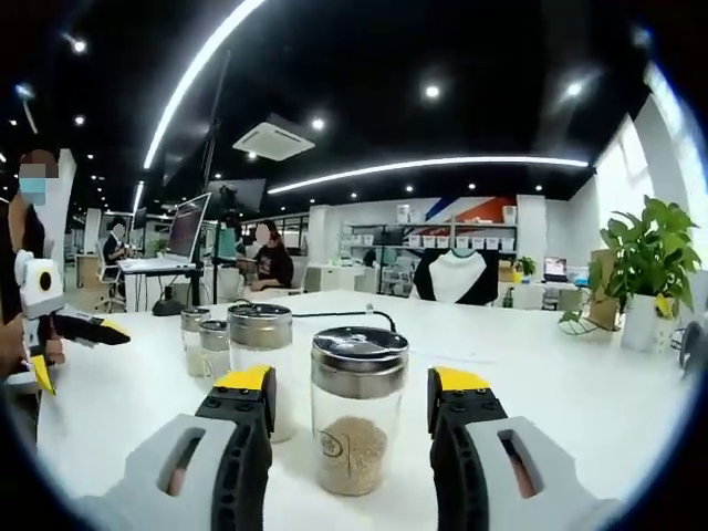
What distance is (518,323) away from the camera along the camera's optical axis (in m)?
0.552

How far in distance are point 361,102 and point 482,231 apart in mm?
3451

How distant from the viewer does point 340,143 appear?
3.488m

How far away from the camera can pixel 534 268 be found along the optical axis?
7.533 ft

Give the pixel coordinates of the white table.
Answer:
(575,398)

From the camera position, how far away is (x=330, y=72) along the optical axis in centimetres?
187.0

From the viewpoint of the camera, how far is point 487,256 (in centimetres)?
94.0

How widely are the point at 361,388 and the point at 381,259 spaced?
3.735m

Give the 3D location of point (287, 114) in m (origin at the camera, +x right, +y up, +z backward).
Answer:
(-0.888, 2.075, -2.627)

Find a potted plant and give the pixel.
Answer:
(646,271)

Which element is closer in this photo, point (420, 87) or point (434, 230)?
point (420, 87)

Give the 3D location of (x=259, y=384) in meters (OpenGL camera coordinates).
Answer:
(-0.039, -0.050, -0.084)

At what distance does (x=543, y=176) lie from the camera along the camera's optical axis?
10.816 feet

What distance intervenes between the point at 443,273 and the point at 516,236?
13.252 ft

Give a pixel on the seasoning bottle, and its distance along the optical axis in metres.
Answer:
[358,409], 0.099 metres

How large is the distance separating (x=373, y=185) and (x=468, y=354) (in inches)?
211.29

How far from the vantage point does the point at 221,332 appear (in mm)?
200

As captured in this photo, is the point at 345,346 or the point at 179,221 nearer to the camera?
the point at 345,346

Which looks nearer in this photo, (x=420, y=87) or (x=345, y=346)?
(x=345, y=346)

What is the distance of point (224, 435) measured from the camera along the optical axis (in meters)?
0.049
